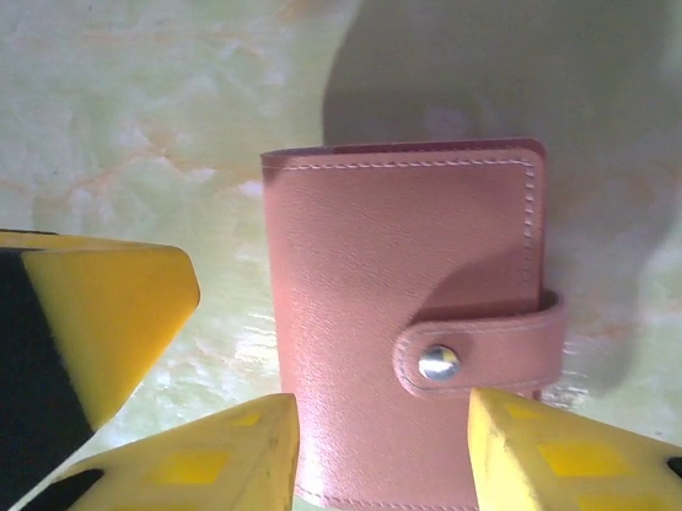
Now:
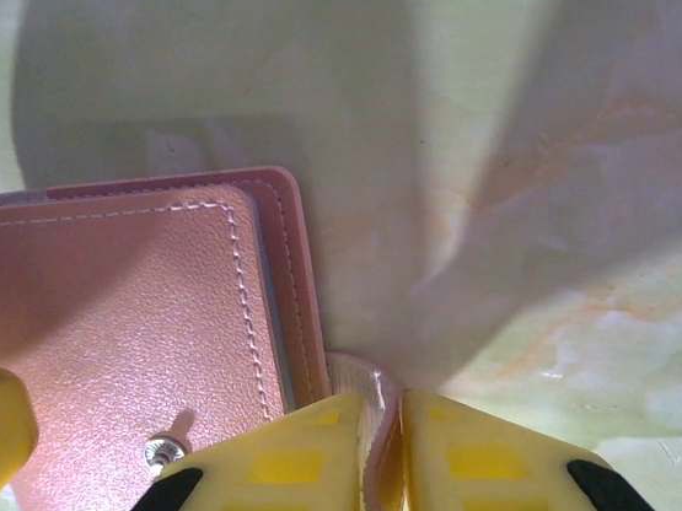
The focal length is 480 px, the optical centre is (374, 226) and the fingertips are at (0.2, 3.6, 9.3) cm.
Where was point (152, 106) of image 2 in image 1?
[438, 86]
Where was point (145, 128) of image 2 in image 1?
[426, 103]
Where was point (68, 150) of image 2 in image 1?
[363, 116]
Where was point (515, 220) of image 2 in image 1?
out of view
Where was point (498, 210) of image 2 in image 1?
out of view
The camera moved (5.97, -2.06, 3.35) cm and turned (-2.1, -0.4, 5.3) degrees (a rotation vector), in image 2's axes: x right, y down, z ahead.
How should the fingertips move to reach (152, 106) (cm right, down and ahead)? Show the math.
Match in image 1: (438, 86)
Lens distortion: small
Corrected for the turn = (438, 86) rotated by (2.1, 0.4, -5.3) degrees = (428, 61)
Parallax in x = 428 - 152 = 276 px
Pixels from centre = 428 - 374 = 54 px
Depth = (focal length × move right - pixels from centre × move ahead) / parallax = (480 × 5.97 - 54 × 3.35) / 276 = (2865.6 - 180.9) / 276 = 2684.7 / 276 = 9.7 cm
Right of the camera = (x - centre x) × depth / focal length = (152 - 374) × 9.7 / 480 = -4.5 cm
Down from the camera = (y - centre y) × depth / focal length = (106 - 226) × 9.7 / 480 = -2.4 cm
From the fingertips = (right, down, depth) - fingertips = (-4.5, -2.4, 9.7) - (0.2, 3.6, 9.3) = (-4.7, -6.0, 0.4) cm
Is that point where the fingertips would close? no
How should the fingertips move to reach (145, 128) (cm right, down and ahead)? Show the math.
Match in image 1: (426, 103)
Lens distortion: small
Corrected for the turn = (426, 103) rotated by (2.1, 0.4, -5.3) degrees = (417, 79)
Parallax in x = 417 - 145 = 272 px
Pixels from centre = 417 - 374 = 43 px
Depth = (focal length × move right - pixels from centre × move ahead) / parallax = (480 × 5.97 - 43 × 3.35) / 272 = (2865.6 - 144.05) / 272 = 2721.55 / 272 = 10.0 cm
Right of the camera = (x - centre x) × depth / focal length = (145 - 374) × 10.0 / 480 = -4.8 cm
Down from the camera = (y - centre y) × depth / focal length = (128 - 226) × 10.0 / 480 = -2.0 cm
From the fingertips = (right, down, depth) - fingertips = (-4.8, -2.0, 10.0) - (0.2, 3.6, 9.3) = (-5.0, -5.6, 0.7) cm
Is that point where the fingertips would close? no
